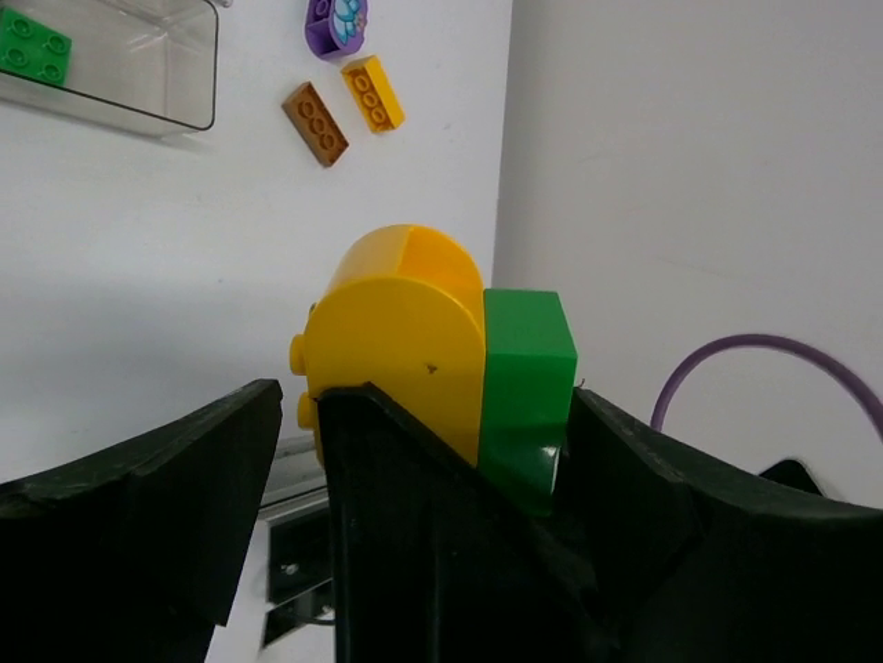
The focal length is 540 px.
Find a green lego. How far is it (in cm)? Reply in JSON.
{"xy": [529, 365], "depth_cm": 11.1}
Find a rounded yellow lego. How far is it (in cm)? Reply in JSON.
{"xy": [393, 325], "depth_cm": 10.9}
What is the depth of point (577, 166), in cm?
70.9
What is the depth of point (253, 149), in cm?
42.7
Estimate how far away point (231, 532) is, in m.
0.119
